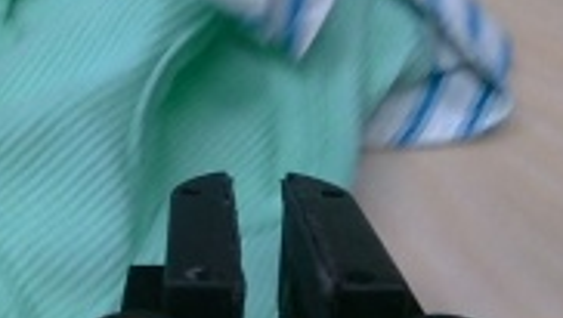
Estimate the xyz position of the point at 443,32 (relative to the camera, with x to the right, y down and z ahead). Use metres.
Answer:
(0.041, -0.033, 0.182)

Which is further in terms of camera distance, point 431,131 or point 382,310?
point 431,131

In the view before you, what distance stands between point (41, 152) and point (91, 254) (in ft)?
0.075

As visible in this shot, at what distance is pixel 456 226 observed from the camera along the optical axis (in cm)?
16.6

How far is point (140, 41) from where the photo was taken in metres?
0.144

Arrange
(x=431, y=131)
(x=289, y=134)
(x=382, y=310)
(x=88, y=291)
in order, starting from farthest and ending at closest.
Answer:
(x=431, y=131), (x=289, y=134), (x=88, y=291), (x=382, y=310)

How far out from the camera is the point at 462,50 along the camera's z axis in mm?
182

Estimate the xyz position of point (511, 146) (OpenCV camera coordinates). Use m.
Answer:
(0.057, -0.003, 0.179)

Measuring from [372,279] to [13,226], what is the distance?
0.252 ft

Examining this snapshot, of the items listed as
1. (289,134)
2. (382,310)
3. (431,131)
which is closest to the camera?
(382,310)

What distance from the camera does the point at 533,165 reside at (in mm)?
176

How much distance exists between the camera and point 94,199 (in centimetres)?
12.5

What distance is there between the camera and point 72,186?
12.5 centimetres

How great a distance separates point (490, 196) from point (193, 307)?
0.386ft

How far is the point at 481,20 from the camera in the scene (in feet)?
0.611

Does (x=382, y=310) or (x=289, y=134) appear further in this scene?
(x=289, y=134)

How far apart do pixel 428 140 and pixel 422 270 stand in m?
0.036

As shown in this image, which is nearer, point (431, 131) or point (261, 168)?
point (261, 168)

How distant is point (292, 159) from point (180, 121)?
27 mm

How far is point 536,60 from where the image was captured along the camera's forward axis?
7.61 inches

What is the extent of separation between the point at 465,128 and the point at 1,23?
0.125 metres

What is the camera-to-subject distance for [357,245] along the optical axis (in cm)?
7.9

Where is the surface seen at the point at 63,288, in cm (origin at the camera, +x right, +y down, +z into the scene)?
(-4.0, 2.4, 11.9)
